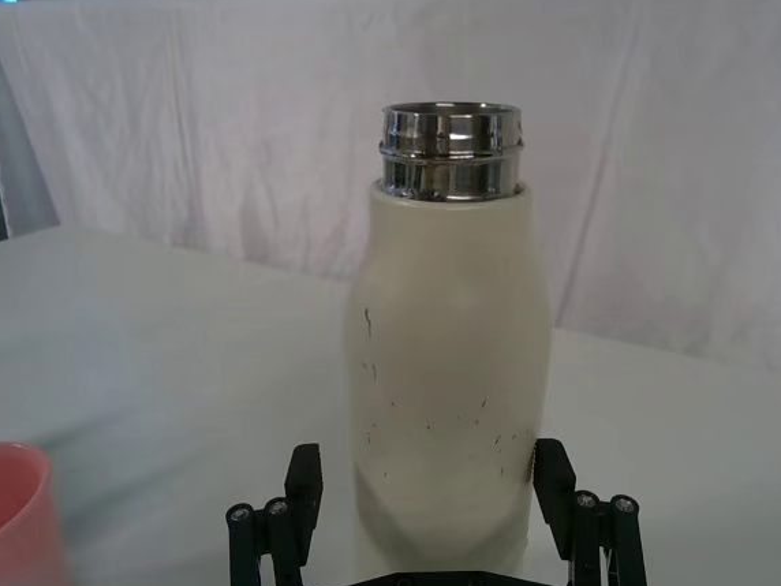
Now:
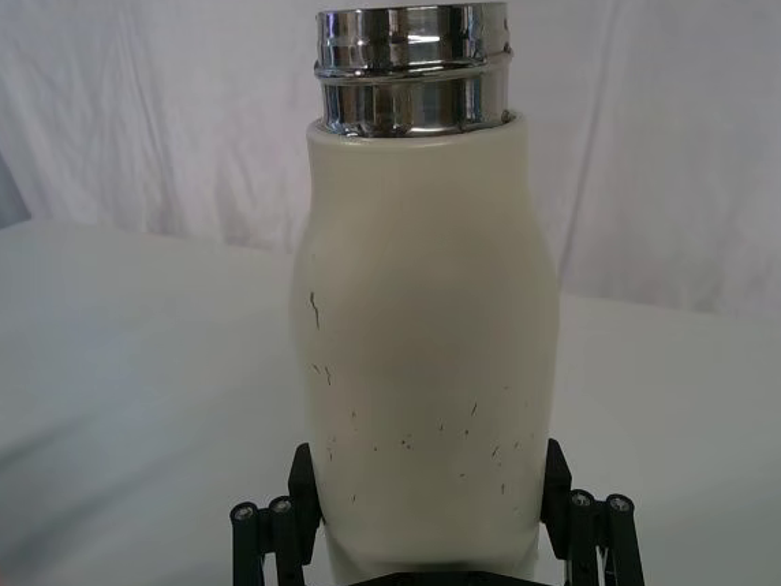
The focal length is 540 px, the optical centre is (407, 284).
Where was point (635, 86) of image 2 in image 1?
[638, 146]
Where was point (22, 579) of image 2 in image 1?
[66, 553]
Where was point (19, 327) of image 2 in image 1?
[54, 326]
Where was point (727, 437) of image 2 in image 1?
[703, 472]
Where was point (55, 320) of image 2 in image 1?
[87, 322]
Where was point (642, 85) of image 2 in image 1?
[645, 145]
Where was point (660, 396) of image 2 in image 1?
[645, 431]
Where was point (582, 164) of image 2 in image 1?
[586, 212]
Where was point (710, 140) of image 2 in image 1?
[705, 199]
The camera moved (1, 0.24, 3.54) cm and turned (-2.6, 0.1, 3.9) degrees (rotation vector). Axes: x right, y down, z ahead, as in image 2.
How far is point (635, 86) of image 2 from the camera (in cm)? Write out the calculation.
In image 1: (638, 146)
Lens distortion: small
With the camera's turn undone = (638, 146) rotated by (2.6, -0.1, -3.9) degrees = (629, 104)
Parallax in y = 104 − 86 = 18 px
Pixels from centre = 104 − 284 = -180 px
Depth = (focal length × move down − pixels from centre × move ahead) / parallax = (540 × 0.24 − (-180) × 3.54) / 18 = (129.6 − (-637.2)) / 18 = 766.8 / 18 = 42.6 cm
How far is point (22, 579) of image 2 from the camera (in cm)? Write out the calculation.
In image 1: (66, 553)
Lens distortion: small
With the camera's turn undone = (66, 553) rotated by (2.6, -0.1, -3.9) degrees = (90, 545)
Parallax in x = 90 − 22 = 68 px
Pixels from centre = 90 − 407 = -317 px
Depth = (focal length × move right − pixels from centre × move ahead) / parallax = (540 × 1 − (-317) × 3.54) / 68 = (540 − (-1122.18)) / 68 = 1662.18 / 68 = 24.4 cm
